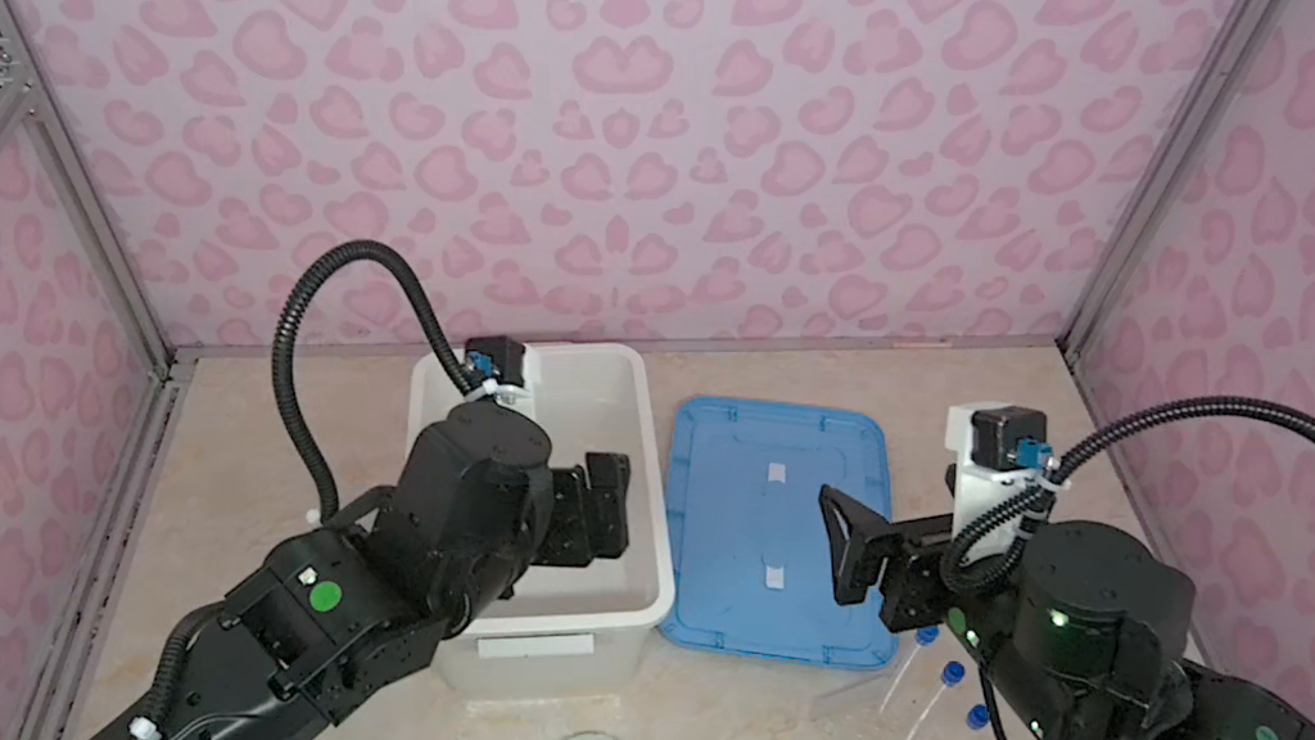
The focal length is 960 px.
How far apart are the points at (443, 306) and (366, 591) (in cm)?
79.8
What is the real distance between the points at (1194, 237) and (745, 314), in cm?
49.6
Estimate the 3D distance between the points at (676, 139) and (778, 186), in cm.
13.5
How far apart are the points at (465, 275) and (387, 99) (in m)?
0.242
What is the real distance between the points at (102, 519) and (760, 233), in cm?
84.7
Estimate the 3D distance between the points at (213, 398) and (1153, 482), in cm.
113.5
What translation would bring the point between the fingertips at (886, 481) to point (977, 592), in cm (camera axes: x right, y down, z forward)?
1.5, 5.7, -11.1
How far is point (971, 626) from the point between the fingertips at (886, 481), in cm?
13.8
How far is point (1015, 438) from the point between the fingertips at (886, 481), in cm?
14.1
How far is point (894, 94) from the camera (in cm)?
100.8
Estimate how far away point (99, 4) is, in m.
0.923
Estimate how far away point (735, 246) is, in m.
1.150
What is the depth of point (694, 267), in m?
1.172
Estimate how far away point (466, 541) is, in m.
0.493
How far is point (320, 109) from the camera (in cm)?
101.5
